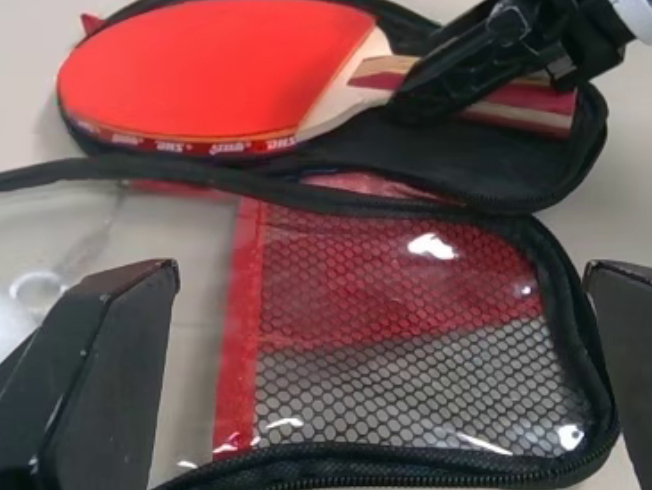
how far away is the spot at (504, 76) from the camera in this shot
0.264 m

Depth of the spot at (220, 462) from the viewer?
0.174 m

What distance separates the spot at (376, 483) from the spot at (220, 462)?
0.039 m

Which is at less depth: the spot at (172, 47) or the spot at (376, 483)?
The spot at (376, 483)

If I'm looking through this camera, how far away is the spot at (104, 25)?
0.381 m

Which of the two, the spot at (258, 424) or the spot at (163, 61), is further from the camera?
The spot at (163, 61)

What's the distance between the spot at (104, 25) and the spot at (258, 424)?
0.271 m

